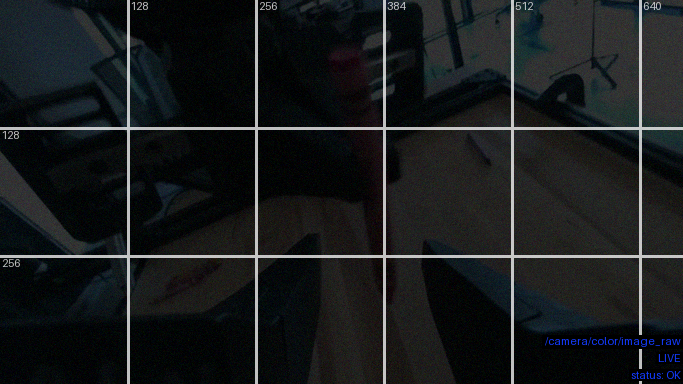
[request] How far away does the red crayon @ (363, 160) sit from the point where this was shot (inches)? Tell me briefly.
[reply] 3.7 in or so.
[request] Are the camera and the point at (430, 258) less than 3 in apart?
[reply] no
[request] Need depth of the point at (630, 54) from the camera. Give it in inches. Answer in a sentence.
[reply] It's about 83.8 in away.
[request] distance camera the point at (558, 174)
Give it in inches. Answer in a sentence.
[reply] That's 16.7 in.
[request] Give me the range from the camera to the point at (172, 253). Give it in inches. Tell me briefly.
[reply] Around 24.7 in.
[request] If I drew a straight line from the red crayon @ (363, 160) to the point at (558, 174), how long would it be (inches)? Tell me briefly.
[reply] Approximately 16.4 in.
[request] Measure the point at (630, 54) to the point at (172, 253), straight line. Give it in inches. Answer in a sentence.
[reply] My estimate is 107.7 in.
